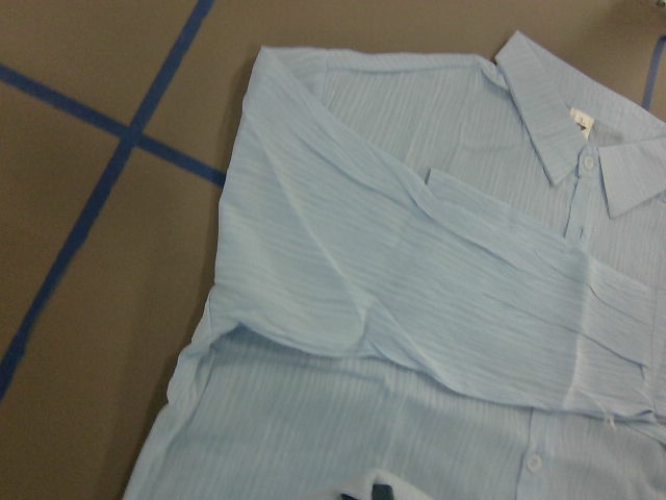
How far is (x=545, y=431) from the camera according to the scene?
37.1 centimetres

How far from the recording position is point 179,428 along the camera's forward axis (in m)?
0.296

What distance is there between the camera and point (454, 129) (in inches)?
15.79

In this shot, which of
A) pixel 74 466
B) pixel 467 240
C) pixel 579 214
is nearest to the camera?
pixel 74 466

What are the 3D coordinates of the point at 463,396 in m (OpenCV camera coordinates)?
(0.096, 0.105, 0.356)

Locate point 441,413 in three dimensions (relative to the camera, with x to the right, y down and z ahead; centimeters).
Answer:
(7.8, 11.5, 34.9)

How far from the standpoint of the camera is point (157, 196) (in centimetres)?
32.1

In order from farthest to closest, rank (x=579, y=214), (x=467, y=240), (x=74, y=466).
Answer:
(x=579, y=214)
(x=467, y=240)
(x=74, y=466)

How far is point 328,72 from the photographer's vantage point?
375 millimetres

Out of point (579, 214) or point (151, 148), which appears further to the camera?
point (579, 214)

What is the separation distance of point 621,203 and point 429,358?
0.244 m

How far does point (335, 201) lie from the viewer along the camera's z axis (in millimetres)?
356

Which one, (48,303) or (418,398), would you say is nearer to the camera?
(48,303)

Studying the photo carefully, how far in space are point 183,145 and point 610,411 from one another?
15.35 inches

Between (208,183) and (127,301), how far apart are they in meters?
0.094

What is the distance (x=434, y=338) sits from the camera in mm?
356

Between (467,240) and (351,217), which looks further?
(467,240)

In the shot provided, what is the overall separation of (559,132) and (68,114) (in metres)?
0.394

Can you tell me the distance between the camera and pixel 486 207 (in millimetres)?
395

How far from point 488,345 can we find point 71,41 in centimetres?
36.4

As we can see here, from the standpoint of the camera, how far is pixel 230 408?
1.010 feet

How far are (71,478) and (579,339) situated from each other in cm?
37.6

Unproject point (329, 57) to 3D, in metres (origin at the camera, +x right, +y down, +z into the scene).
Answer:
(-0.003, -0.152, 0.377)
